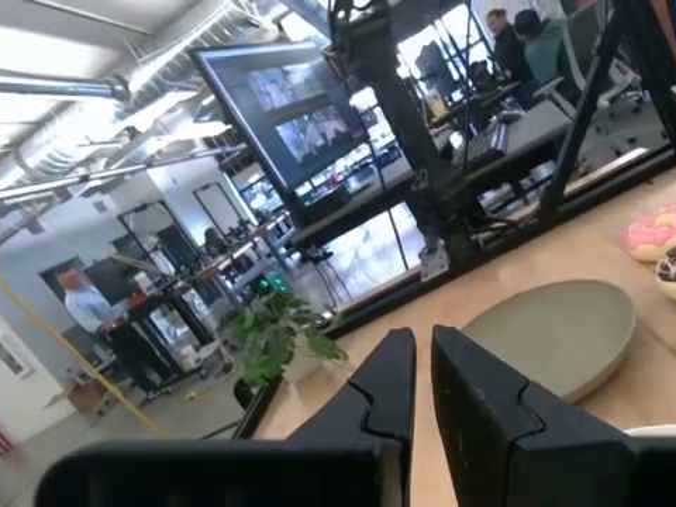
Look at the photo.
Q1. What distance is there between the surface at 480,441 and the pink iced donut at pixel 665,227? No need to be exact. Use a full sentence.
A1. The real-world distance between the surface at 480,441 and the pink iced donut at pixel 665,227 is approximately 48 centimeters.

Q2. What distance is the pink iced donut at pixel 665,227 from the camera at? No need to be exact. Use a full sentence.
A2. The z-distance from the camera to the pink iced donut at pixel 665,227 is 44 centimeters.

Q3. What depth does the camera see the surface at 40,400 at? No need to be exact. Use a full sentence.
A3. The range from the camera to the surface at 40,400 is 447 centimeters.

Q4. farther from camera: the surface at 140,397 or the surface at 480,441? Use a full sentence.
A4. In terms of distance to the camera, between the surface at 140,397 and the surface at 480,441 the larger belongs to the surface at 140,397.

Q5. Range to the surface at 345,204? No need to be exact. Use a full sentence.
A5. From the viewpoint of this photo, the surface at 345,204 is 122 centimeters away.

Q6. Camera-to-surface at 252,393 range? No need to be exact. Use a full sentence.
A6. Relative to the camera, the surface at 252,393 sits at a depth of 75 centimeters.

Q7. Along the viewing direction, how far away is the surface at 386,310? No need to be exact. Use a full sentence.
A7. Looking through the camera, the surface at 386,310 is about 75 centimeters away.

